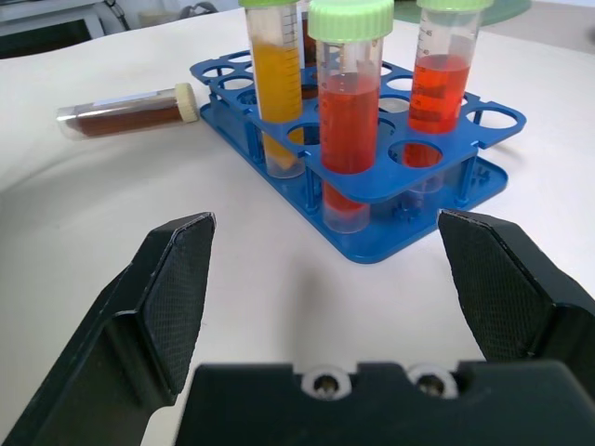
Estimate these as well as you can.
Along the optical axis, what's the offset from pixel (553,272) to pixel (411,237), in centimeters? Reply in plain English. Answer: Depth difference is 13.3 cm.
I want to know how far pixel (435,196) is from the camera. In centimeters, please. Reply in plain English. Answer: Somewhere near 21.7 cm.
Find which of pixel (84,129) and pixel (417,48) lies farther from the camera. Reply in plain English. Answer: Looks like pixel (84,129).
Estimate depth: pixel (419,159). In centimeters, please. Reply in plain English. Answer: 20.1 cm.
